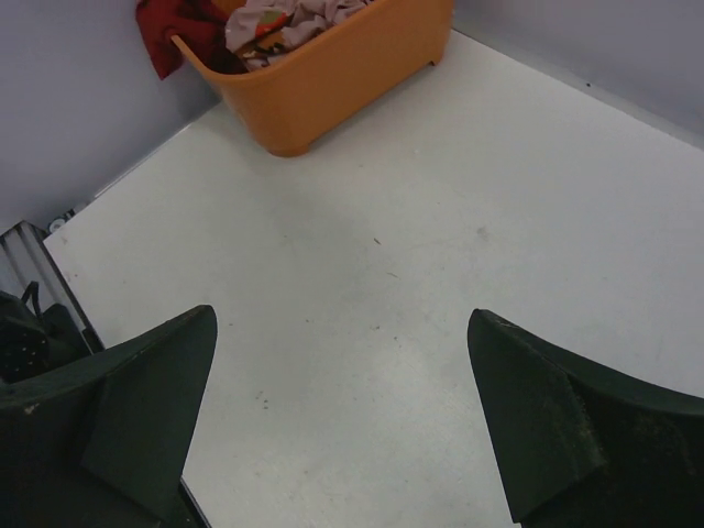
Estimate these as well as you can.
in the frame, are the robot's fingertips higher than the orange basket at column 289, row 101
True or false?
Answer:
False.
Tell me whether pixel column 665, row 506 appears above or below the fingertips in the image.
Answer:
Pixel column 665, row 506 appears below the fingertips in the image.
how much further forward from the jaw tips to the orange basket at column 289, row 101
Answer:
41 cm ahead.
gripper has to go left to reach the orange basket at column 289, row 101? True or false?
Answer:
true
